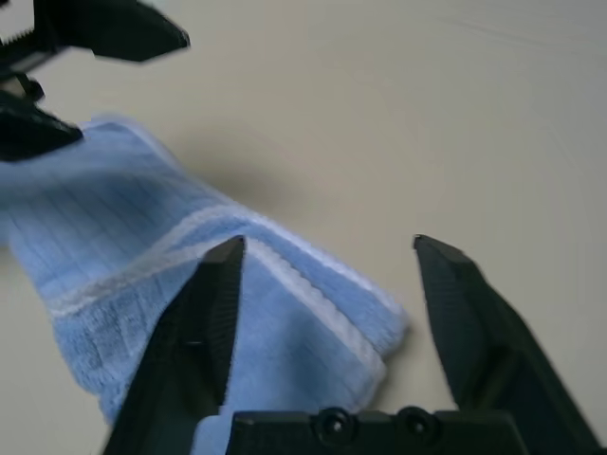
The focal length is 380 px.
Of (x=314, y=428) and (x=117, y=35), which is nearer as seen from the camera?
(x=314, y=428)

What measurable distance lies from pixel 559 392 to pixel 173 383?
0.082 metres

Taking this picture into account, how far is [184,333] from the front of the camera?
9.1cm

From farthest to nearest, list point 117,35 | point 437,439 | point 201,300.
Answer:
point 117,35
point 201,300
point 437,439

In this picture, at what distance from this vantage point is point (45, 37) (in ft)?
0.608

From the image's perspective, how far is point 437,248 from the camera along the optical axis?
4.98 inches

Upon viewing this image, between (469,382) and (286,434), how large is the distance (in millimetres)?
56

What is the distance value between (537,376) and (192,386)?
0.079 metres

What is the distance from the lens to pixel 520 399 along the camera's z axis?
3.29 inches

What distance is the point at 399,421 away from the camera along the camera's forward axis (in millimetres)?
74

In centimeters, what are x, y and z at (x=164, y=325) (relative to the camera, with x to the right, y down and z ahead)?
(-3.4, 2.5, 9.4)

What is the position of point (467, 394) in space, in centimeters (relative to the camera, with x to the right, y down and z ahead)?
(4.6, 4.6, 10.1)

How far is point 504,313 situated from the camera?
0.312ft

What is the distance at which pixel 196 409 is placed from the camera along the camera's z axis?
0.311ft

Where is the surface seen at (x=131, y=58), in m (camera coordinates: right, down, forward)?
(-0.089, -0.090, 0.196)

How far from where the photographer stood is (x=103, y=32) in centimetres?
18.6

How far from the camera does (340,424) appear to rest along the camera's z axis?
0.244 ft

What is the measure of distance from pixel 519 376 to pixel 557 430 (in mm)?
14

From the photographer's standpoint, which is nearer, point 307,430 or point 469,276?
point 307,430

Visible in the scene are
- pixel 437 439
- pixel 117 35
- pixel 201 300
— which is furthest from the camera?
pixel 117 35

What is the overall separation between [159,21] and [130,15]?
1.4 centimetres

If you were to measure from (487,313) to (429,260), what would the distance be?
3.7 centimetres
